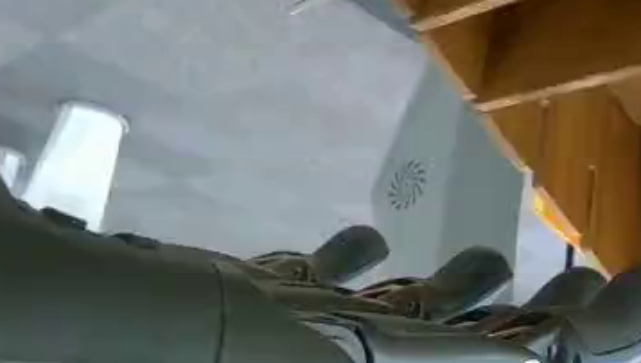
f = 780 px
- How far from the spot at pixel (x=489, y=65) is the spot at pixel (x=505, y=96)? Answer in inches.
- About 0.4 in.
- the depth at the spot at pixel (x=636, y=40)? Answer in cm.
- About 15.1 cm.
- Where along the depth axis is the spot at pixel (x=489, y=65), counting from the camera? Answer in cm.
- About 18.3 cm.
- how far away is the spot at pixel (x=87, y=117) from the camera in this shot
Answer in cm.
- About 289.7 cm.
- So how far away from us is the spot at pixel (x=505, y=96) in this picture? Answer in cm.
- About 17.6 cm.
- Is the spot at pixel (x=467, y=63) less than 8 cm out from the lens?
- No.
